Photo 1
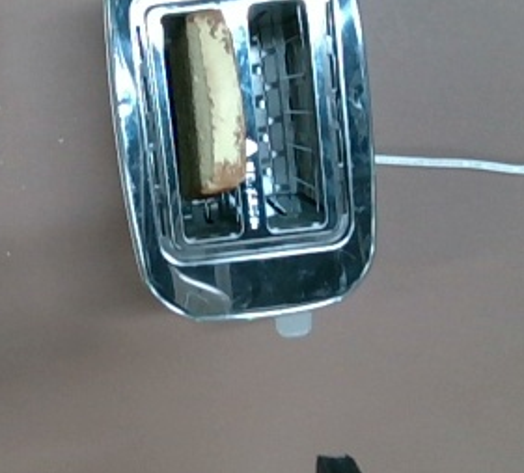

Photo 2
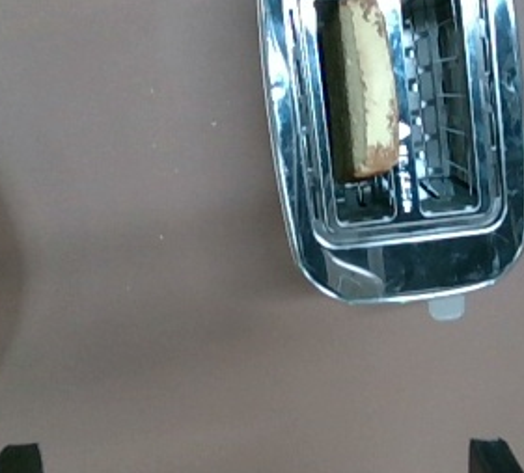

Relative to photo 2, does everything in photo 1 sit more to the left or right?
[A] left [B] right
[A] left
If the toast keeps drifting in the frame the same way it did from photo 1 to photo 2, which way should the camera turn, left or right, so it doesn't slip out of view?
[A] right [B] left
[A] right
